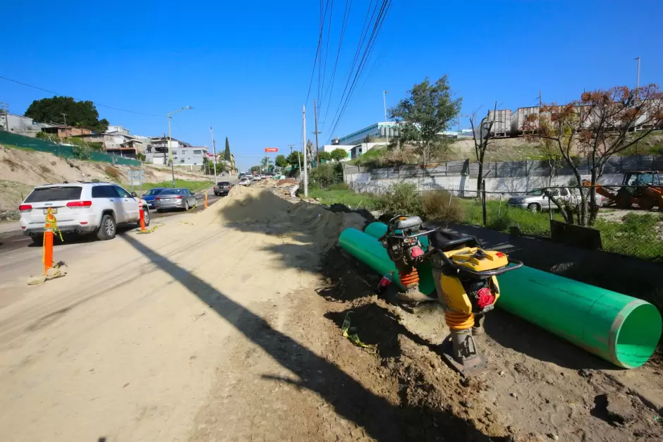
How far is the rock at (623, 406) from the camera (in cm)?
283.4
